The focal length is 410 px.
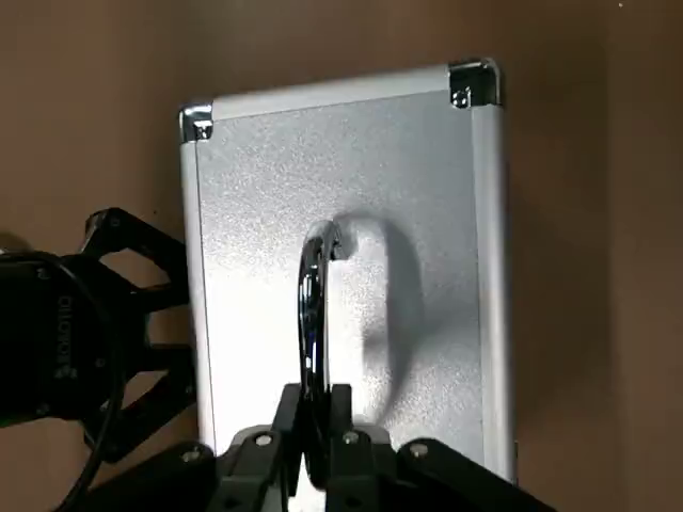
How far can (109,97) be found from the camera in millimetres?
408

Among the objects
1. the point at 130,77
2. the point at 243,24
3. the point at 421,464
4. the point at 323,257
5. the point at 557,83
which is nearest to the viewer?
the point at 421,464

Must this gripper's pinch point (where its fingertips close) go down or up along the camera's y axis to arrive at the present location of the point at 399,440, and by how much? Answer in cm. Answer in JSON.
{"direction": "down", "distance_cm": 2.9}

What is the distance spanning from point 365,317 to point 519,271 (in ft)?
0.58

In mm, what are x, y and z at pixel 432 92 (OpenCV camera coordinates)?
(38, -70, 173)

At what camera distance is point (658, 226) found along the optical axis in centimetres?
28.7

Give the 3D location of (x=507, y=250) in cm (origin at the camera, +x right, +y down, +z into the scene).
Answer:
(7.0, -0.3, 17.5)

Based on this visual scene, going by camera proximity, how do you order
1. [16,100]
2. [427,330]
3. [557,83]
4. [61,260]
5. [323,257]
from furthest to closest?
[16,100]
[557,83]
[61,260]
[427,330]
[323,257]

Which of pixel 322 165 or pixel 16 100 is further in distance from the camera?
pixel 16 100

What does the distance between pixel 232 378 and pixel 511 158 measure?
0.25 metres

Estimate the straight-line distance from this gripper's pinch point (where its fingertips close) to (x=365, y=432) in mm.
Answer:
46

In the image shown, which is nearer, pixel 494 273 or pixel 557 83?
pixel 494 273

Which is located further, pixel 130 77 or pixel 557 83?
pixel 130 77

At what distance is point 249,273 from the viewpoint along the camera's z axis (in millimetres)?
202

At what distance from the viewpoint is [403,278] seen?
183mm

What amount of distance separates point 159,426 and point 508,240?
21.2 centimetres

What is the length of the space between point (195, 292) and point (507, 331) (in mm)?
149

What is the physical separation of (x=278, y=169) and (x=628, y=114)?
0.26m

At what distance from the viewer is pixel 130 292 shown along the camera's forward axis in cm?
22.6

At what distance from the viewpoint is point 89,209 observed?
42.3cm

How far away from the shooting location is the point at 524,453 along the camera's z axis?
0.32 metres

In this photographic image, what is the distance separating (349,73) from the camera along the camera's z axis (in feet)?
1.12

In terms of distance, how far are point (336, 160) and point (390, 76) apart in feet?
0.14

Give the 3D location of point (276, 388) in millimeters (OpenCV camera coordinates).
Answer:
(-32, 64, 202)

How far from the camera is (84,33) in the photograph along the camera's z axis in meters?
0.41

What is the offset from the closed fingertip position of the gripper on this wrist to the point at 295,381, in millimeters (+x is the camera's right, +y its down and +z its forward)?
(-15, 5, 44)

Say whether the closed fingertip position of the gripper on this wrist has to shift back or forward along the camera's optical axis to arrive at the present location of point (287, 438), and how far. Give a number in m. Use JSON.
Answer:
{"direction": "back", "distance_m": 0.040}
